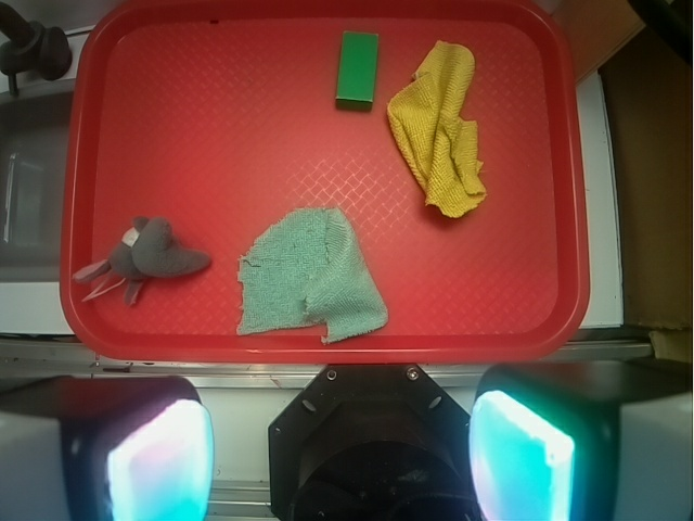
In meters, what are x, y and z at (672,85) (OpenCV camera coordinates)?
(0.245, -0.129, 0.220)

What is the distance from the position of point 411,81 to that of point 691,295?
0.864 ft

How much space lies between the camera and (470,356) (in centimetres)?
26.2

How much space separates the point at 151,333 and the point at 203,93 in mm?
204

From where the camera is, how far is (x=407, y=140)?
0.283 meters

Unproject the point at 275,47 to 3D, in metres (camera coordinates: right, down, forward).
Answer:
(-0.046, -0.187, 0.298)

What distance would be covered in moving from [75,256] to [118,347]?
0.082 m

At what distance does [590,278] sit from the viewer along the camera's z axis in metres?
0.267

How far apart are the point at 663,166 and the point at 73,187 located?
45.8 cm

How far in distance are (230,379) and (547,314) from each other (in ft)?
0.844

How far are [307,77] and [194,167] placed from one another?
12.1cm

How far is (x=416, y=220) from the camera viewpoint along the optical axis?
0.938ft

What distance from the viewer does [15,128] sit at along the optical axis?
0.303m

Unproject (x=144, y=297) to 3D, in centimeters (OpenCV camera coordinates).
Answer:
(-14.9, 2.6, 28.5)

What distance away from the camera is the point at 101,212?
29.0cm

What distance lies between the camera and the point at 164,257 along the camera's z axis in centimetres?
26.2

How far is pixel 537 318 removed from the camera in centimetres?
27.9

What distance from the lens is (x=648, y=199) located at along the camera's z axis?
25.8 centimetres
